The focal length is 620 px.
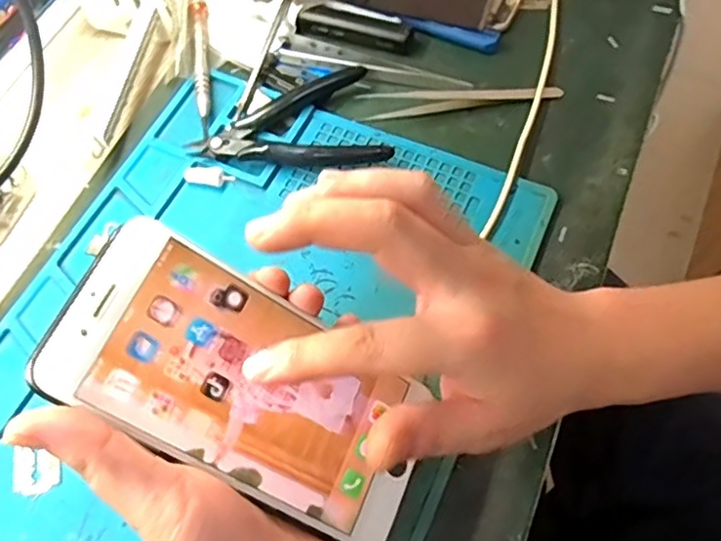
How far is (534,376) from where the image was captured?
247 millimetres

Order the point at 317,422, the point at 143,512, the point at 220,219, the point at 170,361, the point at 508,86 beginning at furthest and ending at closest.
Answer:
1. the point at 508,86
2. the point at 220,219
3. the point at 317,422
4. the point at 170,361
5. the point at 143,512

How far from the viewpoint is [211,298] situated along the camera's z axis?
24.3 cm

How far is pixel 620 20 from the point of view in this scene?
1.399 feet

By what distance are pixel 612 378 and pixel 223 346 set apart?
167 mm

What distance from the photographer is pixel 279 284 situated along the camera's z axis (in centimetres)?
25.4

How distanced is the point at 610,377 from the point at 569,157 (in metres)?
0.157

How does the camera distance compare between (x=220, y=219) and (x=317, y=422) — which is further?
(x=220, y=219)

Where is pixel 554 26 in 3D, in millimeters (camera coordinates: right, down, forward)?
(129, -162, 426)

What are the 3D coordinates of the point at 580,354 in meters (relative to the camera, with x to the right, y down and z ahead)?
(0.090, 0.035, 0.260)

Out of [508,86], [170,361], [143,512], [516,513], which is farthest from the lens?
[508,86]

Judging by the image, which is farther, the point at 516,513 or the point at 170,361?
the point at 516,513

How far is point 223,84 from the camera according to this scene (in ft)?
1.334

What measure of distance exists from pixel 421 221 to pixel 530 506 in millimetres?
146

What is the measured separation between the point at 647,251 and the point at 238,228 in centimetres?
106.7

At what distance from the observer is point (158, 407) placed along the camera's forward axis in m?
0.224

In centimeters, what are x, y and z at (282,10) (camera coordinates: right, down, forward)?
(-5.4, -17.8, 42.5)

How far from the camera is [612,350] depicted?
27.2cm

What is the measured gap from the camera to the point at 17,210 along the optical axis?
36.8 cm

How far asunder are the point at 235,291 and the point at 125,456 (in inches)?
2.99

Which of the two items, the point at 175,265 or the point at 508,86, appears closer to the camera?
the point at 175,265

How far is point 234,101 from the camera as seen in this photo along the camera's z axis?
1.315 feet

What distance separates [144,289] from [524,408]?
157 mm
